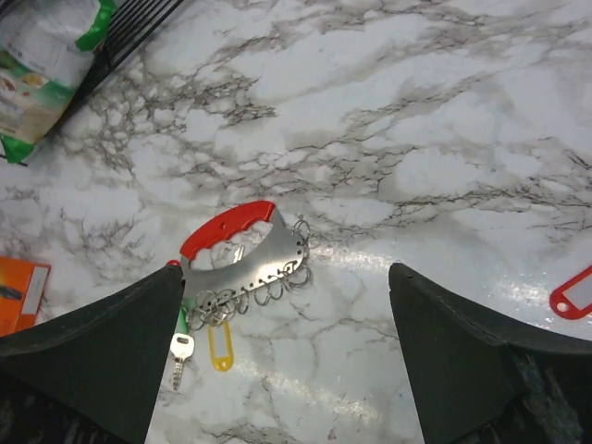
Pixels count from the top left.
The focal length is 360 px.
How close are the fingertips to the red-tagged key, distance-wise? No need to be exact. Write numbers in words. eight inches
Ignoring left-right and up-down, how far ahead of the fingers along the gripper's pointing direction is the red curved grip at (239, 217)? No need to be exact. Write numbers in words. six inches
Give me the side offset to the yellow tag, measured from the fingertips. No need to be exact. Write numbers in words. left: three inches
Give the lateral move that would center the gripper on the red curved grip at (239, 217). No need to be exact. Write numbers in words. left: two inches
